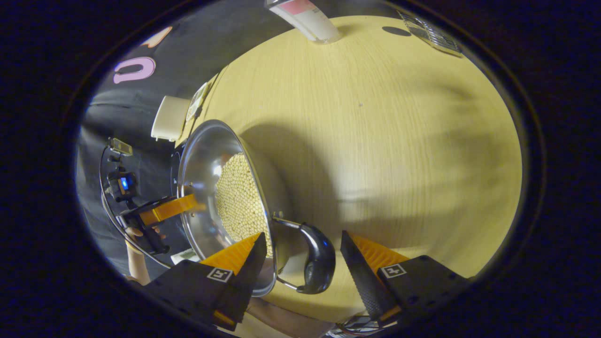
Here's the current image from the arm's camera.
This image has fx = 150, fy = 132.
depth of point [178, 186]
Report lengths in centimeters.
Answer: 25.3
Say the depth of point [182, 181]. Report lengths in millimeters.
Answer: 254
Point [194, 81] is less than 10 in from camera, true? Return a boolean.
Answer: False
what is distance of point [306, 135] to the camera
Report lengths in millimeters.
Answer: 176
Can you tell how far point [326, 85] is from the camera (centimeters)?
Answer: 16.1
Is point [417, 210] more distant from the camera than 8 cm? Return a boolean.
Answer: True
